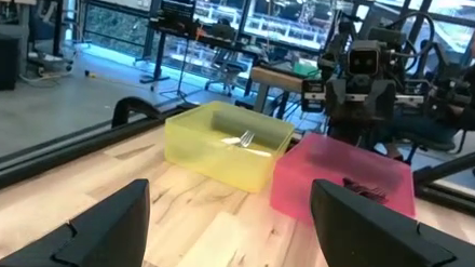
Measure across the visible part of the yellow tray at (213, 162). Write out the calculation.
Physical span ~ 18.2 cm
Edge pixels: (166, 123), (275, 159)
Span in pixels = sqrt((275 - 166)**2 + (159 - 123)**2) = 115 px
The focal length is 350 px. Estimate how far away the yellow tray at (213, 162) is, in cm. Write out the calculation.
Depth = focal length * physical span / span in pixels = 350 * 18.2 / 115 = 55.4 cm
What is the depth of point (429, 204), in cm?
64.8
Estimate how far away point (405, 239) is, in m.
0.067
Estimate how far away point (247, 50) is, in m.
4.295
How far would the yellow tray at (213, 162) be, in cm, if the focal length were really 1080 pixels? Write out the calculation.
Depth = focal length * physical span / span in pixels = 1080 * 18.2 / 115 = 170.9 cm
